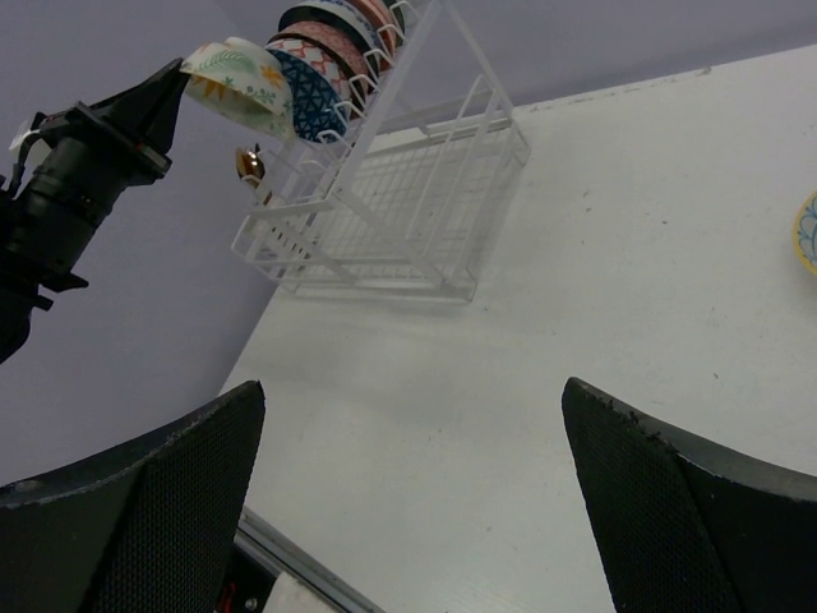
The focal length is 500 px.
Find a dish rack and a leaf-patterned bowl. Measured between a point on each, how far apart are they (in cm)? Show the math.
Dish rack: at (359, 213), depth ≈ 49.5 cm
Leaf-patterned bowl: at (239, 83), depth ≈ 41.3 cm
Offset across the image ≈ 13.0 cm
Depth offset = 49.5 - 41.3 = 8.2 cm
Straight-line distance = sqrt(offset across the image^2 + depth offset^2) = sqrt(13.0^2 + 8.2^2) = 15.4 cm
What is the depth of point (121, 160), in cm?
40.8
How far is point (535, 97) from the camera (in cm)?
76.3
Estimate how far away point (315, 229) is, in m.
0.944
